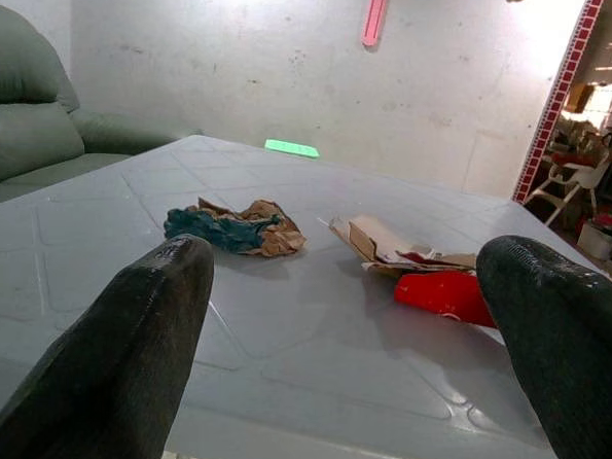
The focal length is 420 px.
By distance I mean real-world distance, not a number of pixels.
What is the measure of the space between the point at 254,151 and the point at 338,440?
812 mm

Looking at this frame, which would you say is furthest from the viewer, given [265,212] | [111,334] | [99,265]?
[265,212]

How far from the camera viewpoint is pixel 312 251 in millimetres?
436

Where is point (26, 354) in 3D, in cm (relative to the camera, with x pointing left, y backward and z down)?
(15.6, -23.5, 7.0)

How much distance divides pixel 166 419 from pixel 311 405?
17.8 centimetres

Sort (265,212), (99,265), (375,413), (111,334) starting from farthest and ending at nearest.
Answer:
1. (265,212)
2. (99,265)
3. (375,413)
4. (111,334)

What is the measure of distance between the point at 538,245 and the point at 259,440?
181 millimetres

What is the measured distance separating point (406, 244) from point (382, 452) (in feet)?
0.989

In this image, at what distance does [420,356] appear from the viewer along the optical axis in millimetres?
297

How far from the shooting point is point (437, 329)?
1.086 ft

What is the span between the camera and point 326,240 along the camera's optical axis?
1.560ft

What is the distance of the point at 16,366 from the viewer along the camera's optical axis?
0.741ft

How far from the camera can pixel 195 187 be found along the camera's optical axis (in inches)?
23.76

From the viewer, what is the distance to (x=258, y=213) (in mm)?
445

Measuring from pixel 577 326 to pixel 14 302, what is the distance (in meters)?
0.318

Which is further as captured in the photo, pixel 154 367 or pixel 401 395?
pixel 401 395

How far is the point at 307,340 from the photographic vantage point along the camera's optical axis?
29.4 centimetres

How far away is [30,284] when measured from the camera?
29.8cm

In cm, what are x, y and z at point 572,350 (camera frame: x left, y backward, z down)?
(-4.4, -6.9, 2.0)

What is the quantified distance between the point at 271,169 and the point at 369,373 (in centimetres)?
59.7

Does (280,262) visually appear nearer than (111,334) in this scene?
No

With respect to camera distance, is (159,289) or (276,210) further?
(276,210)

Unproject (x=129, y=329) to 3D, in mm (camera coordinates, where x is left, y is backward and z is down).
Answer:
(26, -62, 15)
